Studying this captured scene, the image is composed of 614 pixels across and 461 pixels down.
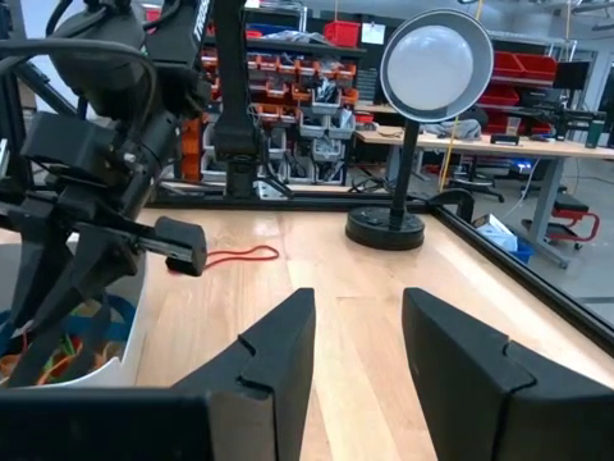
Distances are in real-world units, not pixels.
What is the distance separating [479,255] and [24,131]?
73.3 cm

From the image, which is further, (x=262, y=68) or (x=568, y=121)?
(x=568, y=121)

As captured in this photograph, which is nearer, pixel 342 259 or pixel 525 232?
pixel 342 259

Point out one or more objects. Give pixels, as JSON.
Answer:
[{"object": "red band", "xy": [244, 258]}]

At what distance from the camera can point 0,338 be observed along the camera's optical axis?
31.6 cm

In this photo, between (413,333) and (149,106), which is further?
(149,106)

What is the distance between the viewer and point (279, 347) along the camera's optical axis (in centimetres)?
7.2

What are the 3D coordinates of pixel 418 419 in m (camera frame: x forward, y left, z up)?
(0.311, -0.085, -0.142)

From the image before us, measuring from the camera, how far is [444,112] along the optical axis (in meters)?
0.49

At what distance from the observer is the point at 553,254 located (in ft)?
8.57

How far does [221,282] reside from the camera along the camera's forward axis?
0.49m

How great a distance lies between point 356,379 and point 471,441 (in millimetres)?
294

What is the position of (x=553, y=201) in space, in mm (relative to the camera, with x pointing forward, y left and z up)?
(2709, -1632, 191)

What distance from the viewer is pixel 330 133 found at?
2.26 m

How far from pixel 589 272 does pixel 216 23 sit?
2707 millimetres

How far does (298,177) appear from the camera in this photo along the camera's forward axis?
7.917ft

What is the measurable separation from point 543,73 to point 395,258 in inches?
160.16

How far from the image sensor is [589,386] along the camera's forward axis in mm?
59
